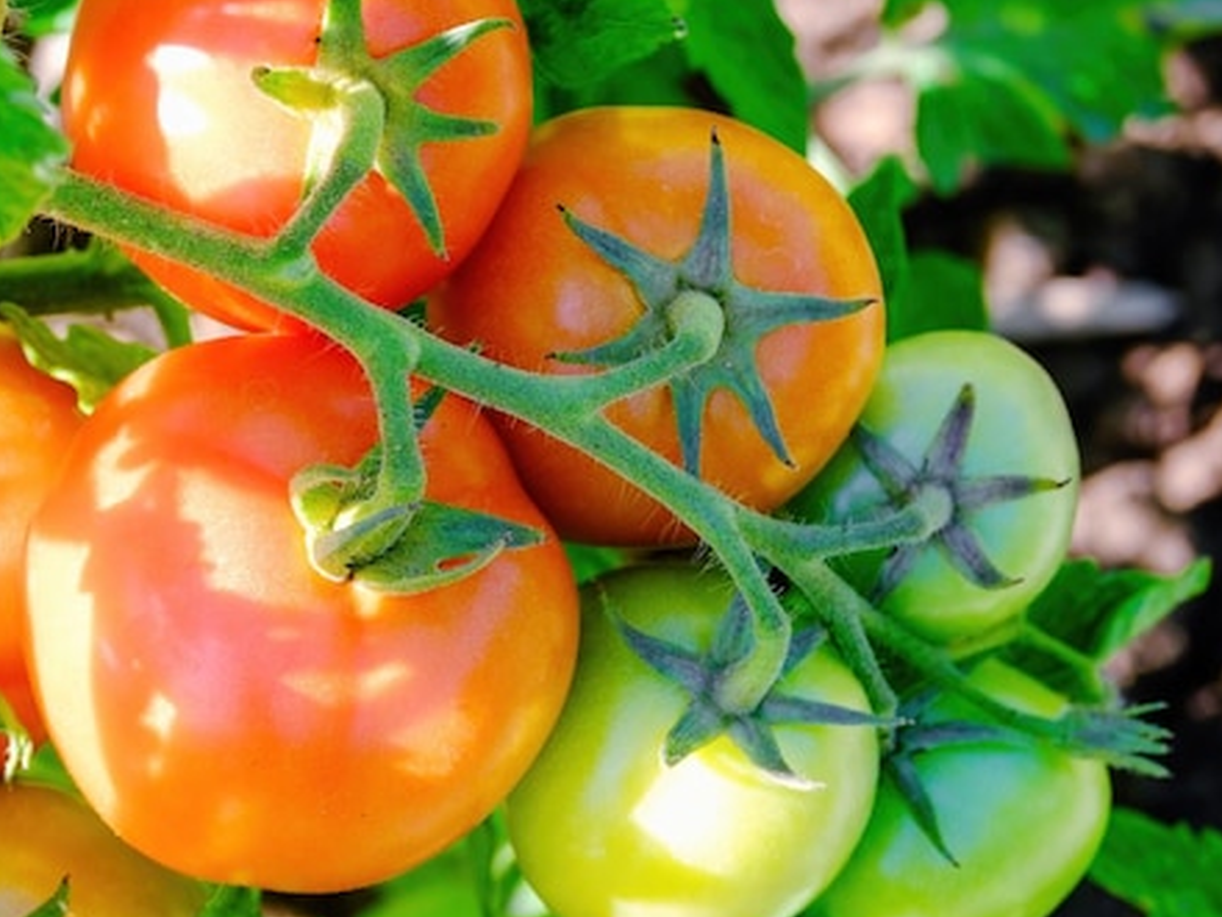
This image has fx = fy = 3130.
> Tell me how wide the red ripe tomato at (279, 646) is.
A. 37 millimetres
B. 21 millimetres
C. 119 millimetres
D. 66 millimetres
D
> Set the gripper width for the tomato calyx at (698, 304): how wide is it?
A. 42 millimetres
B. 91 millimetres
A
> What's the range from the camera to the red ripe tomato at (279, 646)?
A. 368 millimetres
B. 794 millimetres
A
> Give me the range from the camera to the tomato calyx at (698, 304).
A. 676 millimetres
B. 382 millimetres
B
